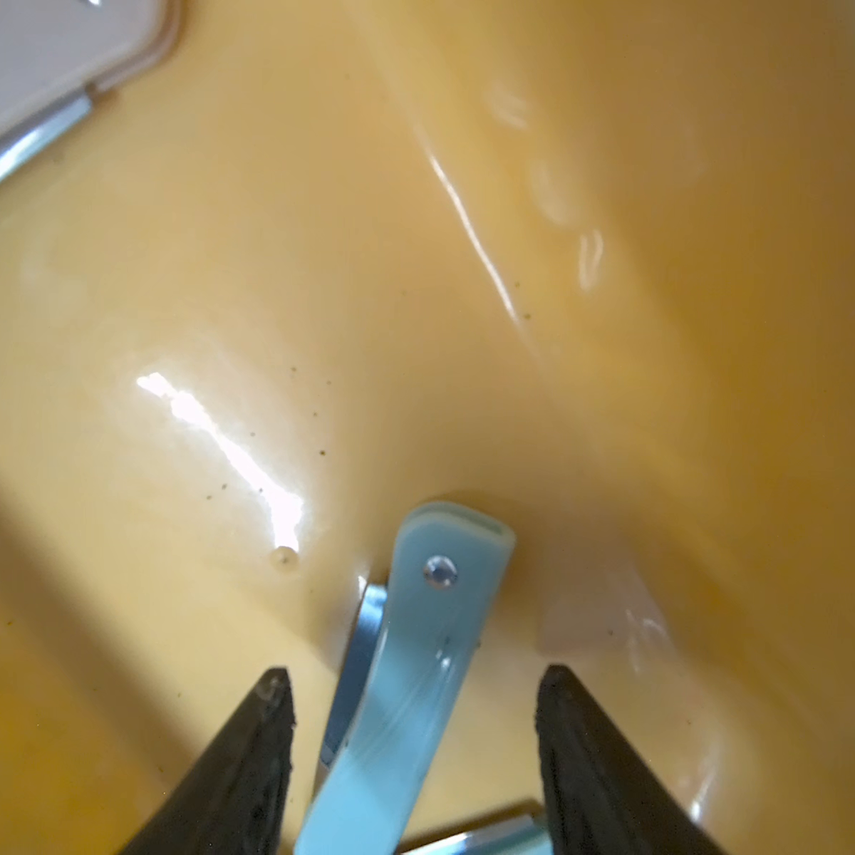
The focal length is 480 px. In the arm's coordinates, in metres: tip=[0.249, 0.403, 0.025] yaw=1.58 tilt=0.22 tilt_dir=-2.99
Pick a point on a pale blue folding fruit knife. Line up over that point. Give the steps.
Pale blue folding fruit knife: pixel (427, 628)
Where the gripper would land: (406, 677)
Error right in the picture ≈ 0.004 m
Error up in the picture ≈ 0.011 m
Picture right, in the arm's axes = (cos(yaw), sin(yaw)) = (cos(1.58), sin(1.58)) = (-0.009, 1.000)
Picture up, in the arm's axes = (-sin(yaw), cos(yaw)) = (-1.000, -0.009)
Move = error right × picture right + error up × picture up = 0.004 × (-0.009, 1.000) + 0.011 × (-1.000, -0.009) = (-0.011, 0.004) m
Goal = tip + move = (0.249, 0.403) + (-0.011, 0.004) = (0.238, 0.407) m
Length of the move = √((-0.011)² + 0.004²) = 0.012 m
Lined up before the move (within 0.02 m)? 0.012 < 0.02, so yes
